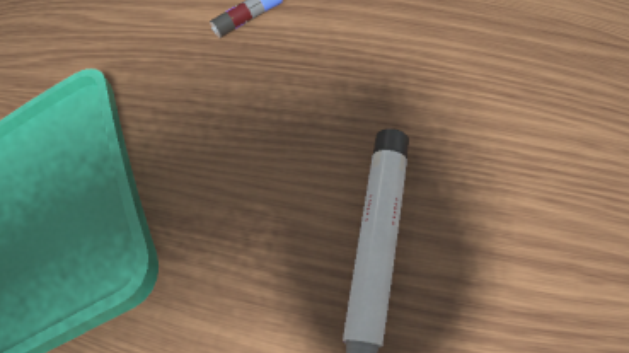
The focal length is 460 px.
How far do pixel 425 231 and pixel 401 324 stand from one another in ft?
0.16

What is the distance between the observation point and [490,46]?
0.28 metres

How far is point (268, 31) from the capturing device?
0.30 m

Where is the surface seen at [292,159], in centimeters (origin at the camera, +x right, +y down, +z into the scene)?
(-1.2, -0.9, 25.1)

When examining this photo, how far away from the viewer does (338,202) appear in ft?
0.78

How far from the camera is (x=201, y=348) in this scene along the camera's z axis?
20.9cm

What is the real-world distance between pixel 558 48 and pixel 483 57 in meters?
0.06

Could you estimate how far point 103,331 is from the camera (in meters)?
0.22

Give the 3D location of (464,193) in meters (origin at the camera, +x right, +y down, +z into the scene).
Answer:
(0.077, 0.008, 0.230)

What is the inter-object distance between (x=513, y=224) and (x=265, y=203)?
129 mm

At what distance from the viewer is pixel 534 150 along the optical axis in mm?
237

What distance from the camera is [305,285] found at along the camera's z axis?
218mm

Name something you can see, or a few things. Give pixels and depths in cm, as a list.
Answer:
- tray (41,231): 24.8 cm
- marker (375,258): 20.2 cm
- battery (246,11): 29.6 cm

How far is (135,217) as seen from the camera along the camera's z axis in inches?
9.15
